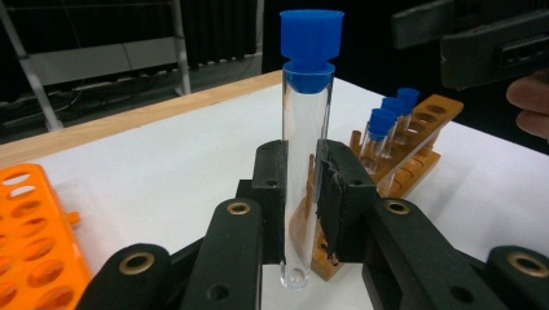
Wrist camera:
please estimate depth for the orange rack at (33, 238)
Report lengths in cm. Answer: 18.4
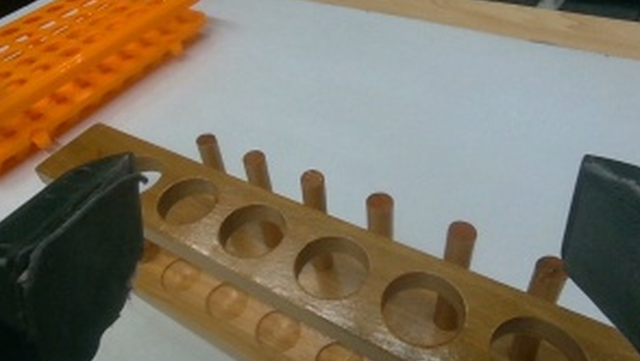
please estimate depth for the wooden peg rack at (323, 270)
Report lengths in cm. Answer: 16.1
